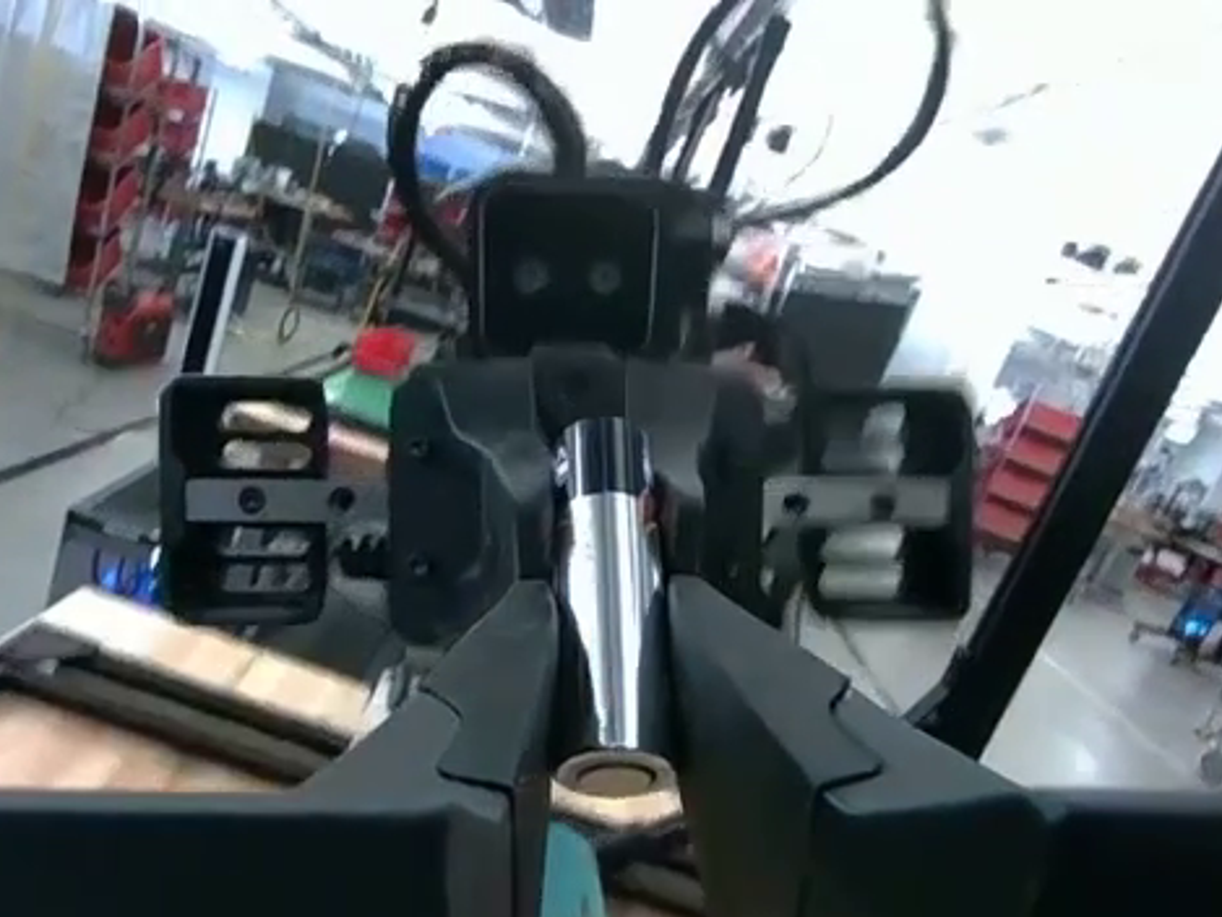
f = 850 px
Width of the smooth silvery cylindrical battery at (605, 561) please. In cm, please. 1.2 cm
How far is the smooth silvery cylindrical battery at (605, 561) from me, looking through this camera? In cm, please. 10.0 cm
